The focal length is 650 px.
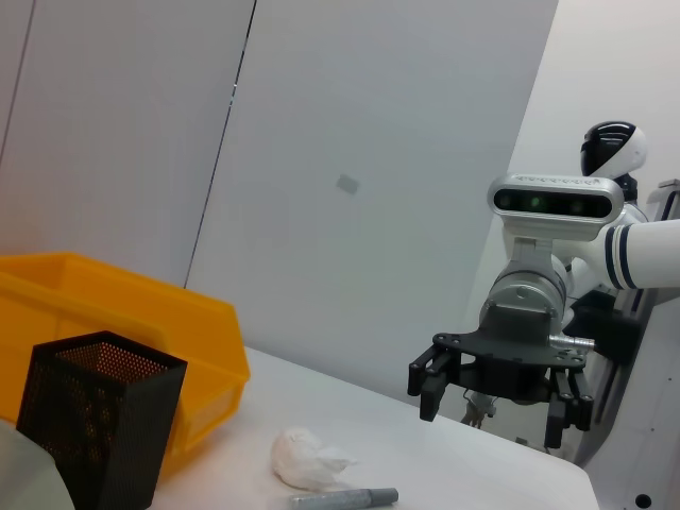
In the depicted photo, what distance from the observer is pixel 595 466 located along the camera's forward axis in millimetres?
2006

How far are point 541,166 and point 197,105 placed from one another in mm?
1975

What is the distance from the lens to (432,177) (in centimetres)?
88.7

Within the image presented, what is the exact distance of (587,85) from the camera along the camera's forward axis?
2.460 meters

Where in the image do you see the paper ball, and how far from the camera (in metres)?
(303, 460), 0.582 metres

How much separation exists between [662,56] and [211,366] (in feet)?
7.780

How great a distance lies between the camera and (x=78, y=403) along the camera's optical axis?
0.400 metres

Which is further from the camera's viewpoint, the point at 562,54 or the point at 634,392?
the point at 562,54

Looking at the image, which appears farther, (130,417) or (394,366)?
(394,366)

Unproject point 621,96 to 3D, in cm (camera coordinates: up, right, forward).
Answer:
(60.6, 107.7, 244.7)

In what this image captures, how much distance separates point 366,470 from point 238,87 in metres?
0.578

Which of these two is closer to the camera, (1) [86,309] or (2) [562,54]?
(1) [86,309]

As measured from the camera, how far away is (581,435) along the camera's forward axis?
209.5 cm

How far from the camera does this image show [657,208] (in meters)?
2.062

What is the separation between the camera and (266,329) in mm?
952

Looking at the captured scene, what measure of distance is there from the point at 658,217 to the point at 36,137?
192.9cm

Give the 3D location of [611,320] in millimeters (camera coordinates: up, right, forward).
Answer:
(-190, 845, 1983)

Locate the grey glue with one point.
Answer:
[346, 497]

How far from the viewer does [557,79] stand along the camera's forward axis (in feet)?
8.127
